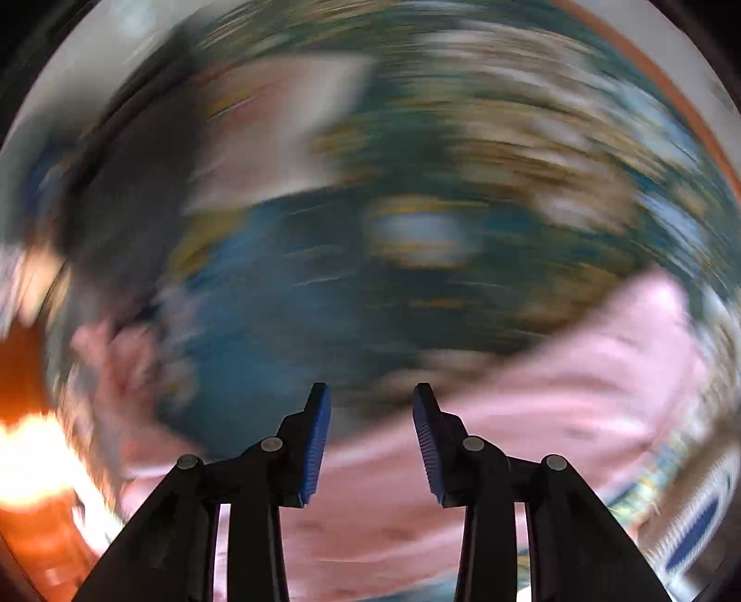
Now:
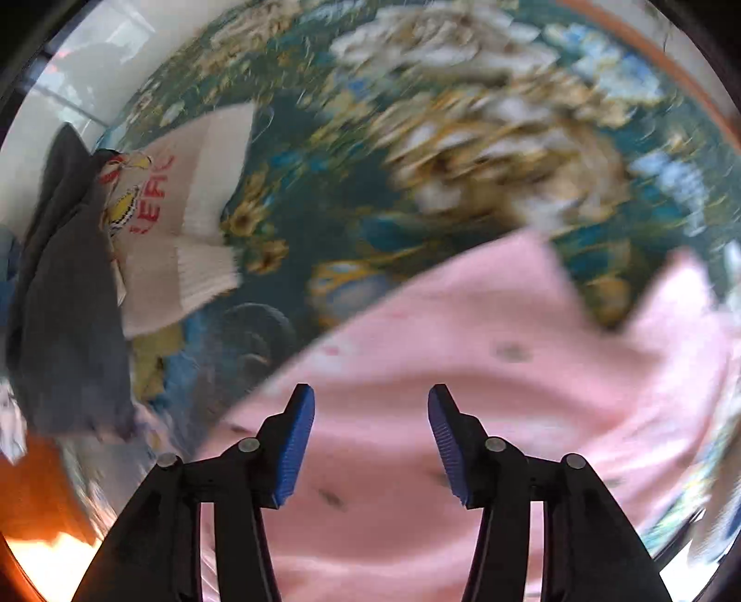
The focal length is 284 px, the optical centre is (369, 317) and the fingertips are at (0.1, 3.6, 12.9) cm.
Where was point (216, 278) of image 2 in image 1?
[302, 181]
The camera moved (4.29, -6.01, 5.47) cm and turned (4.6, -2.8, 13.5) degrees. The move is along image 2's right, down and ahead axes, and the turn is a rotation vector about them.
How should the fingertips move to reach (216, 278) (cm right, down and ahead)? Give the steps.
Same point in image 1: (302, 181)
Lens distortion: noticeable, but triangulation still works here
Corrected for the turn = (302, 181) rotated by (-4.6, 2.8, -13.5) degrees = (292, 226)
Parallax in x = 292 - 216 = 76 px
Pixels from centre = 292 - 369 = -77 px
Depth = (focal length * move right - pixels from centre * move ahead) / parallax = (284 * 4.29 - (-77) * 5.47) / 76 = (1218.36 - (-421.19)) / 76 = 1639.55 / 76 = 21.6 cm
Right of the camera ≈ -13.1 cm
Down from the camera ≈ -3.3 cm
From the fingertips = (right, down, depth) - fingertips = (-13.1, -3.3, 21.6) - (0.1, 3.6, 12.9) = (-13.2, -6.9, 8.7) cm
Between the fingers? no
